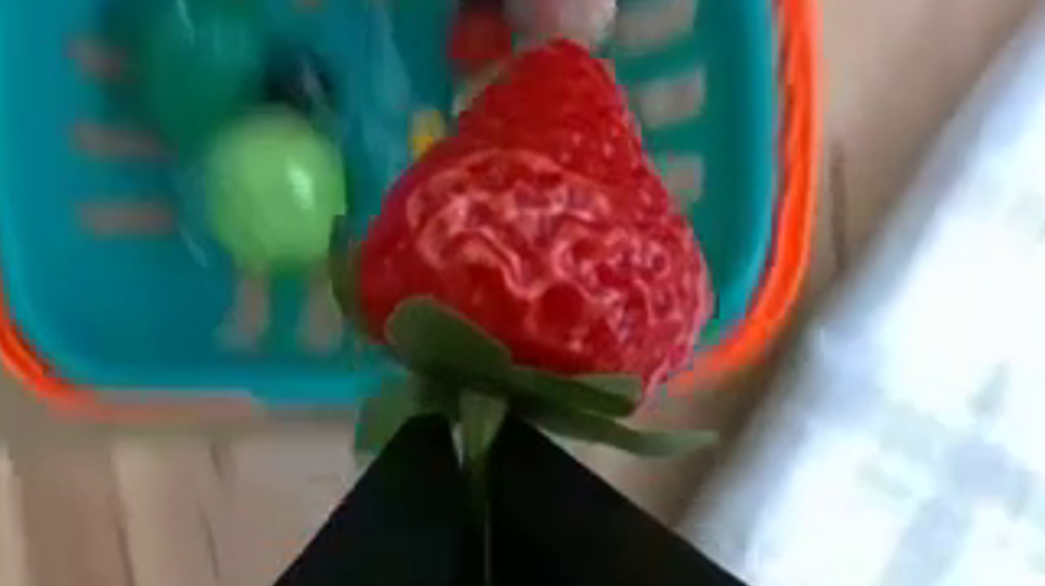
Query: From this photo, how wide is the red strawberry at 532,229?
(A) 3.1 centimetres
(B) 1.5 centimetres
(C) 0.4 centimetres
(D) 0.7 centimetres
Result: (A) 3.1 centimetres
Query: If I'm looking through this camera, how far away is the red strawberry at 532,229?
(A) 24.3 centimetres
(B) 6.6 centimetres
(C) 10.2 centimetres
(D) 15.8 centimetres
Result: (C) 10.2 centimetres
